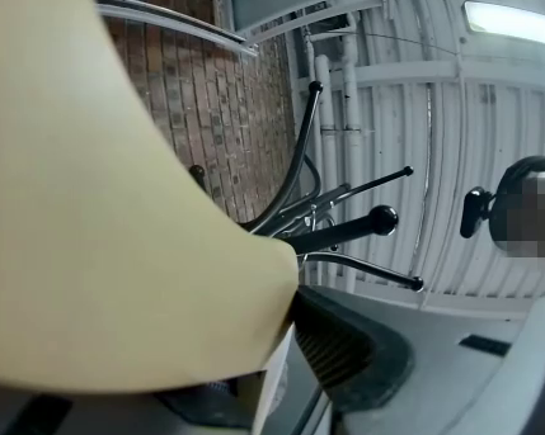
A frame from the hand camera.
Query: How far into the scene is point [343, 72], counting from the camera? Round it. Use a full sentence.
Result: In this image, the depth of point [343, 72] is roughly 94 cm.
Query: What depth would a depth sensor at the camera report for point [407, 88]? Round it. Use a full sentence.
Result: Point [407, 88] has a depth from the camera of 106 cm.
Query: Determine the additional camera distance of point [289, 154] over point [255, 198]. Round it. Use a full sentence.
Result: Point [289, 154] sits deeper in the scene than point [255, 198], by 25 cm.
Query: What depth would a depth sensor at the camera report for point [409, 36]? Round it. Use a full sentence.
Result: The distance between the lens and point [409, 36] is 86 cm.
Query: Would you say point [333, 34] is behind point [385, 60], depth-wise, from the camera's view? Yes or no?
Result: no
